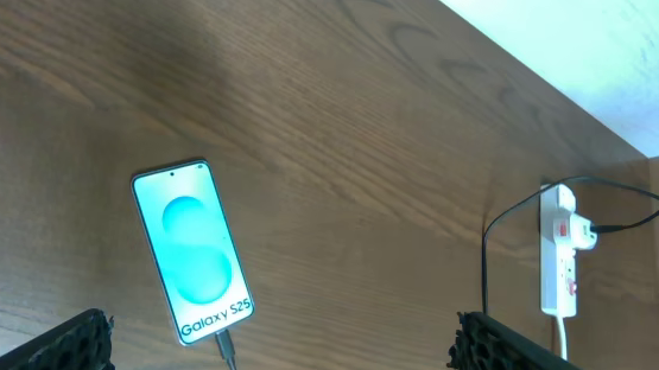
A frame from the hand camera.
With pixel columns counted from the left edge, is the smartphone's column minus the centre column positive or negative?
negative

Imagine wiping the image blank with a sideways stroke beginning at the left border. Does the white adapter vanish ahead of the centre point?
no

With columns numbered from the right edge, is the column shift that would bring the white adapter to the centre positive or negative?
positive

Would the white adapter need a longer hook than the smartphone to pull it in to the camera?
yes

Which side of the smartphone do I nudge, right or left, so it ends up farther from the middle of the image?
right

